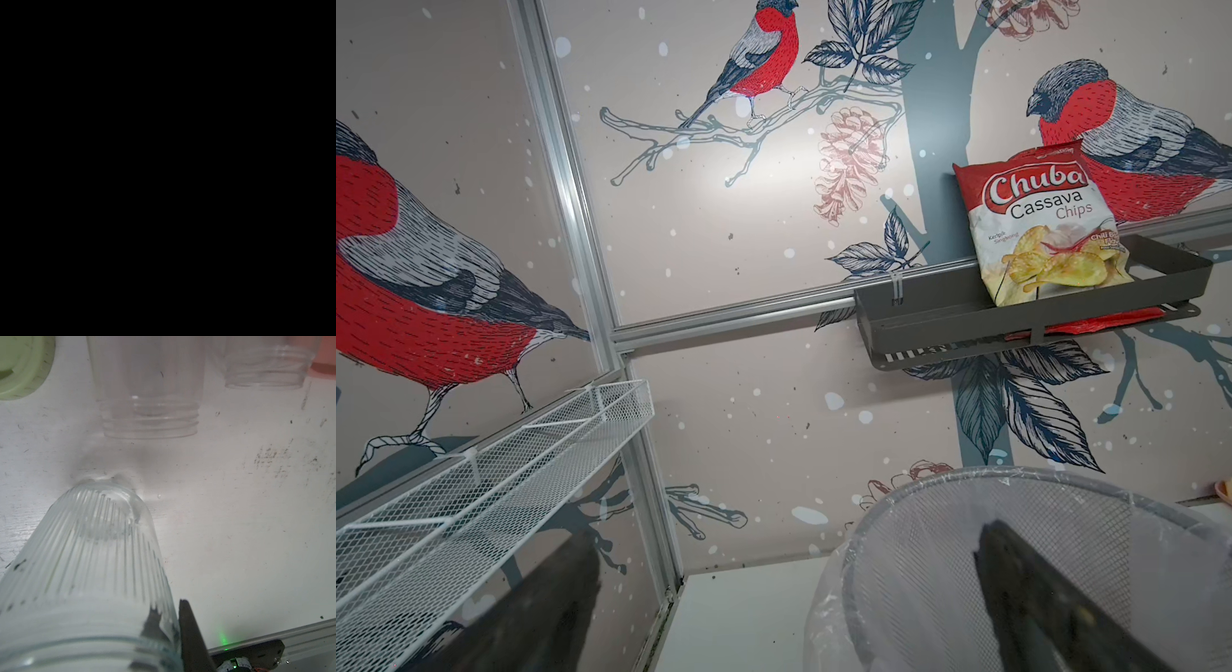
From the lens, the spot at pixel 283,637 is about 33.4 cm away.
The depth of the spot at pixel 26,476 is 14.9 cm.
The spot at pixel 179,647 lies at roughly 6.7 cm from the camera.
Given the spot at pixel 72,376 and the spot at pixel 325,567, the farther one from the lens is the spot at pixel 325,567.
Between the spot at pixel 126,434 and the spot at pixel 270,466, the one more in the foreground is the spot at pixel 126,434.
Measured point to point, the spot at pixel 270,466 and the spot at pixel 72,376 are 18.6 cm apart.
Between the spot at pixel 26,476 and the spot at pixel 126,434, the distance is 8.6 cm.
